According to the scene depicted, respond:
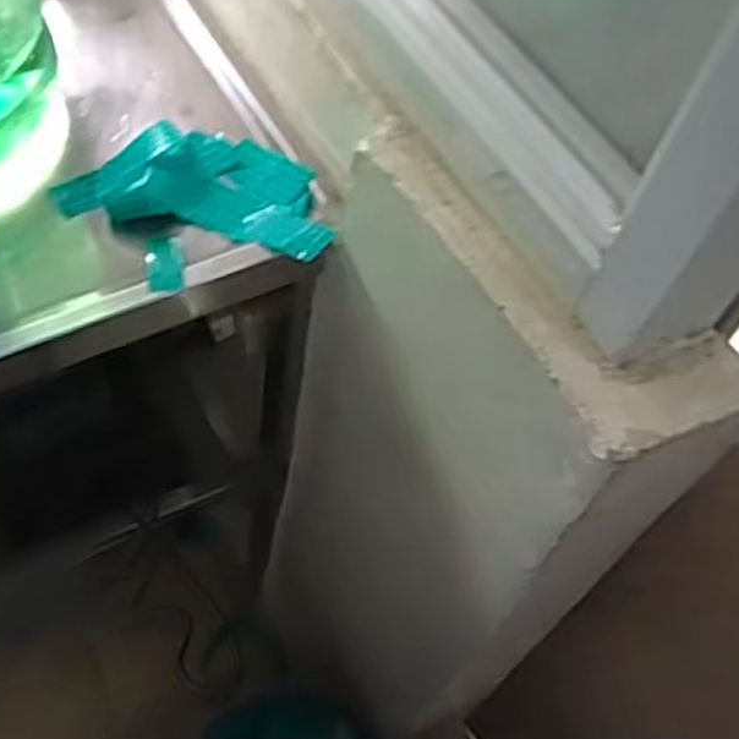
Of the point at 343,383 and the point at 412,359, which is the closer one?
the point at 412,359

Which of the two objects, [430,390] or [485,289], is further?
[430,390]

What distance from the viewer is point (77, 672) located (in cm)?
132.3

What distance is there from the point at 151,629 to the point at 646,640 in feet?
2.446

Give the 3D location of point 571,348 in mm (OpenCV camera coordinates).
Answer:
(119, -12, 601)

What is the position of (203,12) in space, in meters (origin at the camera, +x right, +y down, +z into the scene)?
(-0.159, -0.334, 0.895)

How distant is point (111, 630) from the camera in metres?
1.337

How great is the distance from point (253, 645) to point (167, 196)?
78.4 centimetres

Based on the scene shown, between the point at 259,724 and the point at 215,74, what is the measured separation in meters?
0.733

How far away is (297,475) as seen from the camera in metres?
1.077

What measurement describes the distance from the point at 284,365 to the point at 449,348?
0.985 feet

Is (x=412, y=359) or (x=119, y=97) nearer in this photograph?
(x=412, y=359)

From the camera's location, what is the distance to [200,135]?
0.813 metres

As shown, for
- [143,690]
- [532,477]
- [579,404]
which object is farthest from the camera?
[143,690]

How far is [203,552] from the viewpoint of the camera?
4.426ft

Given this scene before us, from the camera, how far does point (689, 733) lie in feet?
3.114

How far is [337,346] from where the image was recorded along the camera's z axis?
0.857 meters

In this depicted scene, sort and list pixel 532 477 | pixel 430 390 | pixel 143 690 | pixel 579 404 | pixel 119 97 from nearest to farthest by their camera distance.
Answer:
pixel 579 404, pixel 532 477, pixel 430 390, pixel 119 97, pixel 143 690

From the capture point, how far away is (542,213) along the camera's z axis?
611 mm

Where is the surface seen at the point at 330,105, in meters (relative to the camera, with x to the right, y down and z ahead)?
(-0.033, -0.205, 0.759)

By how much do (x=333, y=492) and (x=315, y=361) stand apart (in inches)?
7.20

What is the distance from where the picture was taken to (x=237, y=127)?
82.4 centimetres

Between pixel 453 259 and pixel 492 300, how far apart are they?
0.041 meters
